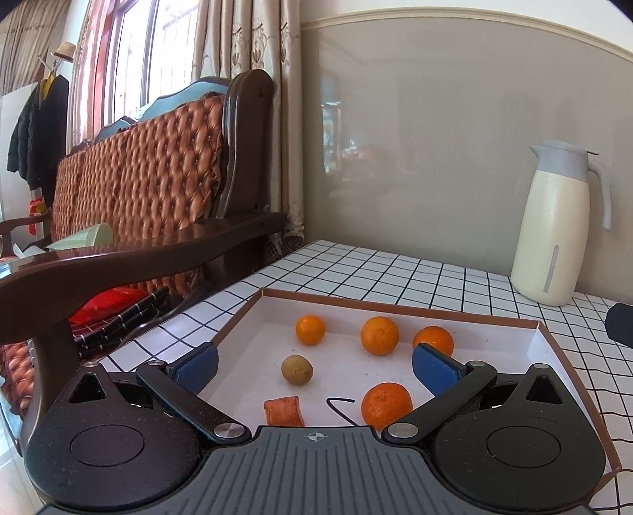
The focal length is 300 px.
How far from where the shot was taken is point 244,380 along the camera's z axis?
25.5 cm

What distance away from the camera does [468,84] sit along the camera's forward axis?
0.45m

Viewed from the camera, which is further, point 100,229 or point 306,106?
point 100,229

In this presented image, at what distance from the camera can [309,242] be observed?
28.97 inches

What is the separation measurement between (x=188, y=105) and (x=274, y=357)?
628 mm

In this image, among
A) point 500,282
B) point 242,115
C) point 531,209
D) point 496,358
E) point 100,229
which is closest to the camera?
point 496,358

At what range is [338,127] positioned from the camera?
609 millimetres

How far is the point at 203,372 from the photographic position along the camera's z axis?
112mm

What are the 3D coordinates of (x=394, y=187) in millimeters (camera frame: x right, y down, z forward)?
(166, -184, 597)

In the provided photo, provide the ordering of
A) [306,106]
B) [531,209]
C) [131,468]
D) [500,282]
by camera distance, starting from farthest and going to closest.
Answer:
[306,106] > [500,282] > [531,209] > [131,468]

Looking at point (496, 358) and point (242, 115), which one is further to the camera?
point (242, 115)

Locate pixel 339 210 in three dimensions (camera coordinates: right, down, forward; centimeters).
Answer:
(5.4, -14.8, 67.5)

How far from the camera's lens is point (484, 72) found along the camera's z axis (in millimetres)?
416

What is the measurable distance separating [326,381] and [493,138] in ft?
1.76

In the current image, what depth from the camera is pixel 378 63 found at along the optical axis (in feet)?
1.68

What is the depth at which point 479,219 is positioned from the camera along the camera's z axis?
1.731 ft

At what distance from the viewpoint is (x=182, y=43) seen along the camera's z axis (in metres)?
0.89

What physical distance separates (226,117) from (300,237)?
33.0 centimetres

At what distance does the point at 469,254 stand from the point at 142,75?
152.6 cm

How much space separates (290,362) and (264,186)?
51.6cm

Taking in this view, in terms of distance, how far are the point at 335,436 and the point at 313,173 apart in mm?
674

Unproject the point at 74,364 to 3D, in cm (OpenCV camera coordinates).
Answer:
(-32.6, 12.2, 28.6)
